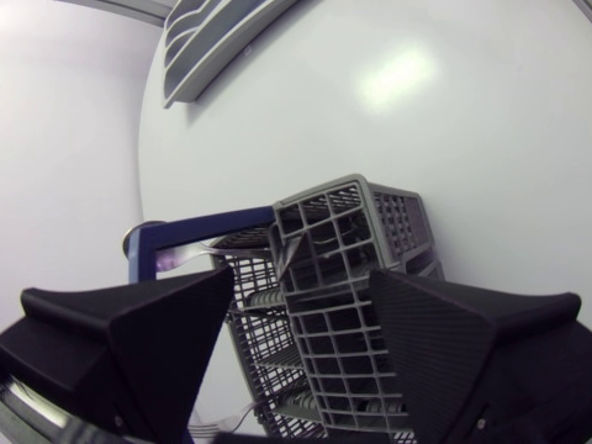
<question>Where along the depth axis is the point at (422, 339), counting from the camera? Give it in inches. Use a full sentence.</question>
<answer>The point at (422, 339) sits 2.7in from the camera.</answer>
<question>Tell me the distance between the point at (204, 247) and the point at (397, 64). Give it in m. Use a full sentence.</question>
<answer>As the crow flies, the point at (204, 247) to the point at (397, 64) is 0.247m.</answer>
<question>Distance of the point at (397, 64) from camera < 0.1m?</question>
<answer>no</answer>
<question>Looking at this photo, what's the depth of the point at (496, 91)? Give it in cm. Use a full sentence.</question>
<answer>The point at (496, 91) sits 17.3cm from the camera.</answer>
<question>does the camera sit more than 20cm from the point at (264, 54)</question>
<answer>yes</answer>
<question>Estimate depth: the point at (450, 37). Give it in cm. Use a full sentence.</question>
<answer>The distance between the lens and the point at (450, 37) is 18.9cm.</answer>
